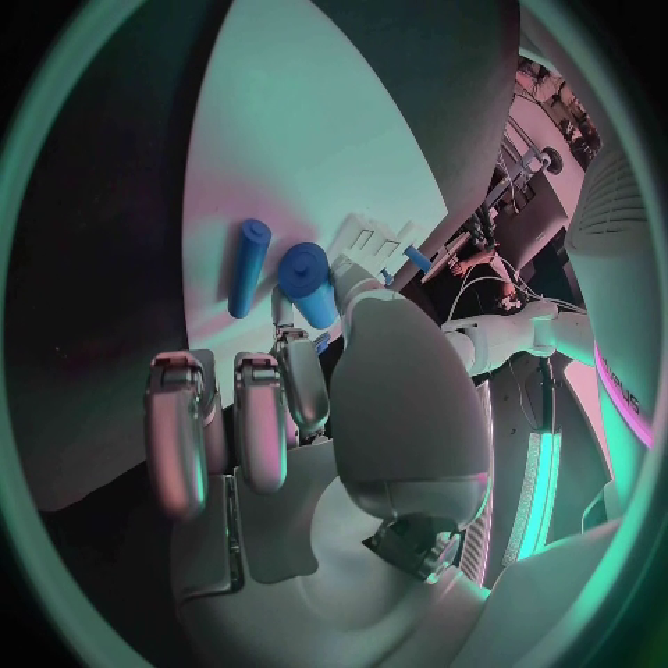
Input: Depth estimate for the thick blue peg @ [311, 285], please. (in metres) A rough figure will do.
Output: roughly 0.12 m
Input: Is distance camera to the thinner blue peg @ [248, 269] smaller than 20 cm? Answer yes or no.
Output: yes
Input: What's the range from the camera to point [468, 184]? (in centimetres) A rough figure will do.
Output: roughly 25 cm
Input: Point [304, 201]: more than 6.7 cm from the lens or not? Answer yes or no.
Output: yes
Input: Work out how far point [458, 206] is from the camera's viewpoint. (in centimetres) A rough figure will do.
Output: roughly 32 cm
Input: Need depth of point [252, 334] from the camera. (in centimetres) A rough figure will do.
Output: roughly 17 cm
